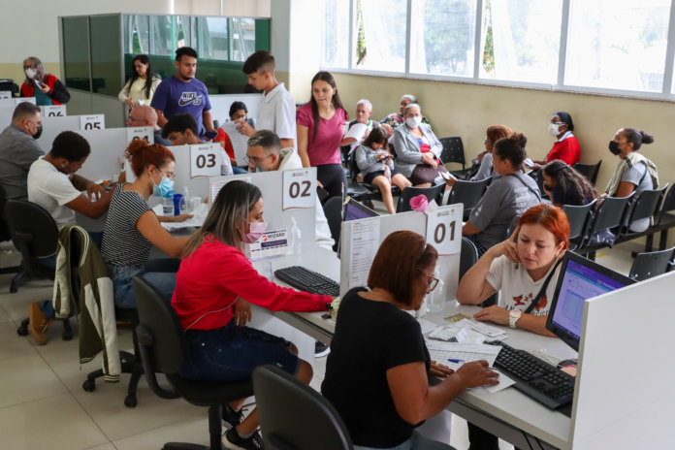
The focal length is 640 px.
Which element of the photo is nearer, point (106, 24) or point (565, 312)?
point (565, 312)

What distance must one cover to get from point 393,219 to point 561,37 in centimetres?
511

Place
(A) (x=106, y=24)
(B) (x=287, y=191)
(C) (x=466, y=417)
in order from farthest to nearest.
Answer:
(A) (x=106, y=24)
(B) (x=287, y=191)
(C) (x=466, y=417)

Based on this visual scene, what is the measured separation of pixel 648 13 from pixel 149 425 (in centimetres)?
553

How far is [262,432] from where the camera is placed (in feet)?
5.43

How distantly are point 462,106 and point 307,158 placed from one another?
3975 mm

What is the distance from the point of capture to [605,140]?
6.15 meters

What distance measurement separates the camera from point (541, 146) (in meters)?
6.76

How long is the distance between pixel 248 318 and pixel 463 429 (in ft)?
3.59

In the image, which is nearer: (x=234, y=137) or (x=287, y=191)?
(x=287, y=191)

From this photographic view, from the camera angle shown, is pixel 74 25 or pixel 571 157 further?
pixel 74 25

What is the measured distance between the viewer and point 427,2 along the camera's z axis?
8305 mm

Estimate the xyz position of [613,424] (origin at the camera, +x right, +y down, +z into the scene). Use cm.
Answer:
(70, 51, 163)

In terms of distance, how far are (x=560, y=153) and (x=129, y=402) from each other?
4803 mm

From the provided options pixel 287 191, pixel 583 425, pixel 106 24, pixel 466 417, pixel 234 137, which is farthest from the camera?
pixel 106 24

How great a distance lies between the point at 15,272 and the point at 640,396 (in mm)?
4269

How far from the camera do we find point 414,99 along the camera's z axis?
8.17 m

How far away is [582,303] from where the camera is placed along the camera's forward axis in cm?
195

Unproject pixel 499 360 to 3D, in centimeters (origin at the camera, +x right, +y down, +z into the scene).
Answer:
(50, 42, 197)

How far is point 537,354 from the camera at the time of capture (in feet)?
6.68

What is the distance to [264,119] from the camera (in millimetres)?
4320

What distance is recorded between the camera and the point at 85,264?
270 cm

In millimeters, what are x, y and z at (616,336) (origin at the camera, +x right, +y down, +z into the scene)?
(677, 270, 1554)
